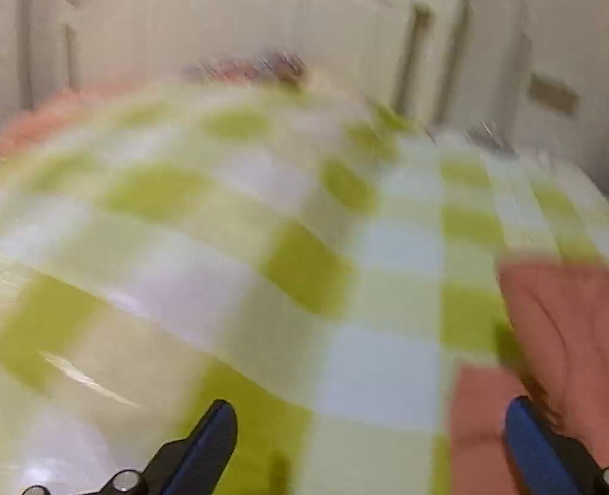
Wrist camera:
Operator: Identify whichever of the spot at pixel (573, 331) and the spot at pixel (554, 468) lies farther from the camera.
Robot: the spot at pixel (573, 331)
Operator: Length of the straight line joining the spot at pixel (370, 468) and the spot at pixel (554, 468)? Round it.
Robot: 10 centimeters
Operator: Camera distance of the spot at pixel (454, 369)? Round it.
Robot: 19 centimeters
Operator: Please estimate how far the spot at pixel (225, 320) lies from the spot at pixel (573, 331). Round it.
Robot: 18 centimeters
Operator: Say the depth of the spot at pixel (210, 139). Round it.
Robot: 30 centimeters
Operator: Looking at this photo, what's the depth of the spot at pixel (225, 320)? Round it.
Robot: 18 centimeters
Operator: Has the spot at pixel (105, 395) got more than 8 centimeters of space between it and the camera? (yes/no)
Robot: yes
